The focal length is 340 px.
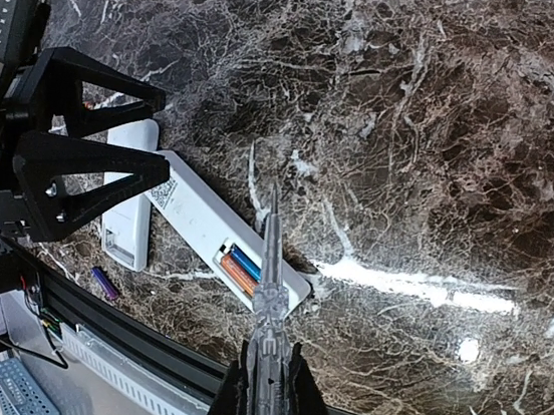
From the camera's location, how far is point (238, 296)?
0.808 feet

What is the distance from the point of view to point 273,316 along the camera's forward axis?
100 millimetres

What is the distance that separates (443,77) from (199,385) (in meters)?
0.310

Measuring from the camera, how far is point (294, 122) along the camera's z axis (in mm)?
206

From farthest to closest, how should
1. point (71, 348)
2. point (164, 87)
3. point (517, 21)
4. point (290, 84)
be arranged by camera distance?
point (71, 348)
point (164, 87)
point (290, 84)
point (517, 21)

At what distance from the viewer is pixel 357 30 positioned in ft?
0.586

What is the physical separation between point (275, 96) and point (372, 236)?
0.343 ft

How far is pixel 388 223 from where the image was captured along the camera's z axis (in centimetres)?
18.8

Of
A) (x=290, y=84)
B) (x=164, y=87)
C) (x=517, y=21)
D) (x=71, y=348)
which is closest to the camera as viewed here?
(x=517, y=21)

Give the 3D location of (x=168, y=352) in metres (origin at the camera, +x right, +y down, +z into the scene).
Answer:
(-0.103, 0.139, 0.298)

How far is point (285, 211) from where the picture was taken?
21.8 cm

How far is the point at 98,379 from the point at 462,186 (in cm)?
46.5

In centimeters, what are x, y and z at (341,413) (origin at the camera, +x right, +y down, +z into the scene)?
(4.8, 15.1, 21.9)

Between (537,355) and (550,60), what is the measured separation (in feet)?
0.549

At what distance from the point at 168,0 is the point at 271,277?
0.815ft

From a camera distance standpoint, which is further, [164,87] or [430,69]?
[164,87]

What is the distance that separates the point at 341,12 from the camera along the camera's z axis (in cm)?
18.1

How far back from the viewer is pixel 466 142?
0.531 feet

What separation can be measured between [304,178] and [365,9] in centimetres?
11.0

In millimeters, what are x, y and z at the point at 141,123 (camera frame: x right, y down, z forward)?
(-106, -65, 248)

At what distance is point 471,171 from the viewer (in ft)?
0.534

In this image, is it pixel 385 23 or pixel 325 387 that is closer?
pixel 385 23

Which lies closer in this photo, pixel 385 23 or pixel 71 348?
pixel 385 23
